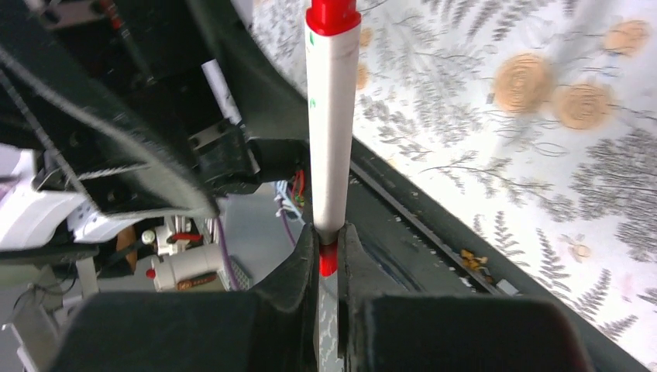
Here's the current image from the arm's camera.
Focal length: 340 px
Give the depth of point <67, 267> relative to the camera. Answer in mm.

About 730 millimetres.

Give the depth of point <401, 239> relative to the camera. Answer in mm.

About 341 millimetres.

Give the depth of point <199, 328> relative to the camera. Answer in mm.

About 32 millimetres.

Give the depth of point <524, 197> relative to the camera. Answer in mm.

About 237 millimetres.

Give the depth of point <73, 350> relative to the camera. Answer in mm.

About 31 millimetres.

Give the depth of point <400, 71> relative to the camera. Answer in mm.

About 314 millimetres.

